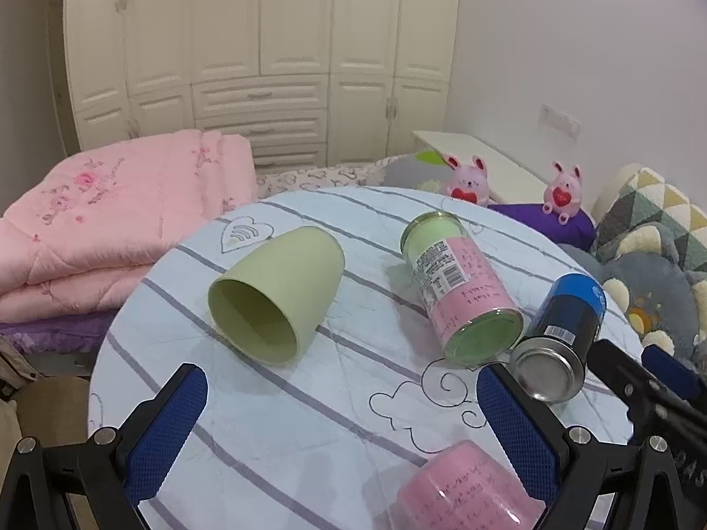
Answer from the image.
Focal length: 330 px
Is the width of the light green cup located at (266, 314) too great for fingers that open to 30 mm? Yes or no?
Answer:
Yes.
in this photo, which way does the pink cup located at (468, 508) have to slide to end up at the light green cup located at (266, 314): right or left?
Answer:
Left.
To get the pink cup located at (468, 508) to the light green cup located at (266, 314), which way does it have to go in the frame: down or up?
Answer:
Up.
